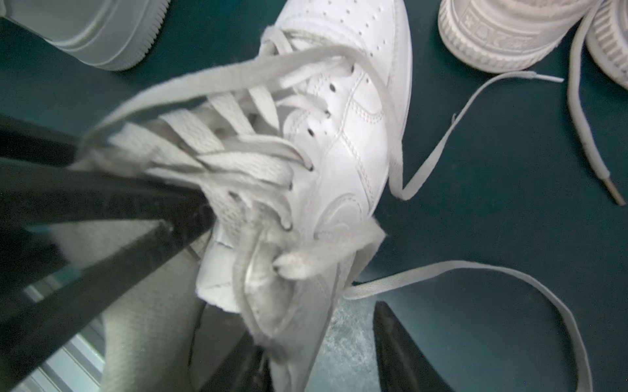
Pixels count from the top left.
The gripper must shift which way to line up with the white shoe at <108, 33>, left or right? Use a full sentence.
Compared with the jaws, the white shoe at <108, 33> is off to the left.
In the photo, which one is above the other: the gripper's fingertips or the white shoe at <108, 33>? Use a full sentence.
The white shoe at <108, 33> appears above the gripper's fingertips in the photo.
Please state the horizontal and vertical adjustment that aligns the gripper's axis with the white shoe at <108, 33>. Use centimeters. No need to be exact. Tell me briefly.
Move 17 centimeters to the left and 12 centimeters up.
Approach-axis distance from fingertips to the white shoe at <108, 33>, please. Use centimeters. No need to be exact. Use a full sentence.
Along the gripper's pointing direction, the white shoe at <108, 33> lies ahead of the fingertips by 15 centimeters.
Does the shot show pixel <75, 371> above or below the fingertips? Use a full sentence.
Pixel <75, 371> appears below the fingertips in the shot.
